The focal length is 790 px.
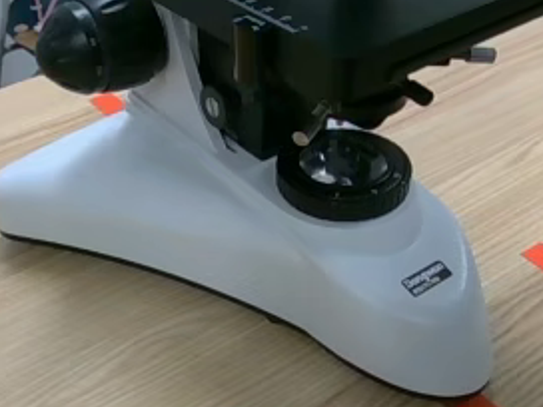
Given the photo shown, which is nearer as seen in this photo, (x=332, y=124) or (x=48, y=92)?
(x=332, y=124)

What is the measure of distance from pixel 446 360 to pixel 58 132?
34.2cm

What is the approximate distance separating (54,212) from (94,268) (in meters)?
0.04

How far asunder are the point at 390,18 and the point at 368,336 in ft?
0.48

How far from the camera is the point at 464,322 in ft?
1.18

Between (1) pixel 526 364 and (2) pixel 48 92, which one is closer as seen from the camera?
(1) pixel 526 364

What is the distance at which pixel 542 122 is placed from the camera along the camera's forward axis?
57.5 cm

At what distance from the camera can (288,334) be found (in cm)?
41.1

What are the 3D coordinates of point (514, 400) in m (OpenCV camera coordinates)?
(0.115, 0.094, 0.377)

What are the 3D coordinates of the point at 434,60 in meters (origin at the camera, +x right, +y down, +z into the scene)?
(0.056, -0.050, 0.285)

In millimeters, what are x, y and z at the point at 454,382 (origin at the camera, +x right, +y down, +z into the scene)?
(82, 81, 359)

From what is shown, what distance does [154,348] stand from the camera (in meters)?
0.40

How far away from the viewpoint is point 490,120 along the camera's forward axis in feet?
1.90

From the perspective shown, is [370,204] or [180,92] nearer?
[370,204]

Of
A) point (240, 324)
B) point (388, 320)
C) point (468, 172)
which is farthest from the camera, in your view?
point (468, 172)

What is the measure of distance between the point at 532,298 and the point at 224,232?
173 millimetres

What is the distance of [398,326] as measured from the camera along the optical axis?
0.35m

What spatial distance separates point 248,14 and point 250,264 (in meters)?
0.14

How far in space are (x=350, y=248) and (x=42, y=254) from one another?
0.20 meters

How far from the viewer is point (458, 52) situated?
29.1 cm

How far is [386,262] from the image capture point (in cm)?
36.5

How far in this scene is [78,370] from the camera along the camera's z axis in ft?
1.28

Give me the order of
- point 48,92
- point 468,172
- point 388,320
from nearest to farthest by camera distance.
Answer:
1. point 388,320
2. point 468,172
3. point 48,92
